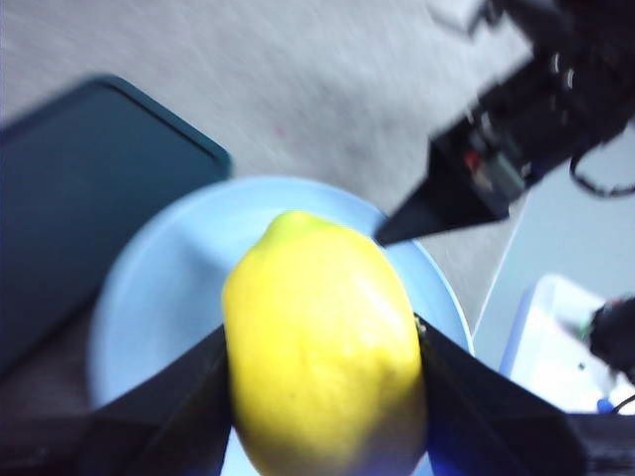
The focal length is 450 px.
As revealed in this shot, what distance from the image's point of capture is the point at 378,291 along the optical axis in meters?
0.11

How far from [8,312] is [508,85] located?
0.34 metres

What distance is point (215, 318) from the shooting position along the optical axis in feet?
1.03

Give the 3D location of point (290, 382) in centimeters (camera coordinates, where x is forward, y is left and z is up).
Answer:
(9.9, 0.6, -3.2)

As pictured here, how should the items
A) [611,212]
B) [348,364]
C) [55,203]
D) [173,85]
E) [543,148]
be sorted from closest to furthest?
[348,364]
[543,148]
[55,203]
[173,85]
[611,212]

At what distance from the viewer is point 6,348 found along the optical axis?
287mm

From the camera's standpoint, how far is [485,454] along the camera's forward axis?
3.31 inches

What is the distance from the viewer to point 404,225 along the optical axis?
0.26 metres

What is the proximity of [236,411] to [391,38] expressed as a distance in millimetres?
577

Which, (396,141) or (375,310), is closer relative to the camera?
(375,310)

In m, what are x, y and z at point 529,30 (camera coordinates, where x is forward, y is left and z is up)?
(0.231, -0.109, 0.106)

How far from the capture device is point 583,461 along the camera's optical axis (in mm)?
67

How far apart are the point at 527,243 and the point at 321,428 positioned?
1.389 ft

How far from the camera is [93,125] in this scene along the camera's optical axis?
0.39 m

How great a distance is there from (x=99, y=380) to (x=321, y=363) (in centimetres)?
22.6

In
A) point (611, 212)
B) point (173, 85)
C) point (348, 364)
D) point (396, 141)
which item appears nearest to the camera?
point (348, 364)

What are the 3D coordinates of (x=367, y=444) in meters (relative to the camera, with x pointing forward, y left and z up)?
(0.098, -0.011, -0.045)

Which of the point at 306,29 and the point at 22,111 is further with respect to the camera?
the point at 306,29

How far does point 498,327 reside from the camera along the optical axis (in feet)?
1.30

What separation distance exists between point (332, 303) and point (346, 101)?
430mm

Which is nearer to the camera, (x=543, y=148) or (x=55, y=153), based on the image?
(x=543, y=148)

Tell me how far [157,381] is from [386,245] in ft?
0.62

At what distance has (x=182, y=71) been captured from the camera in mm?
459
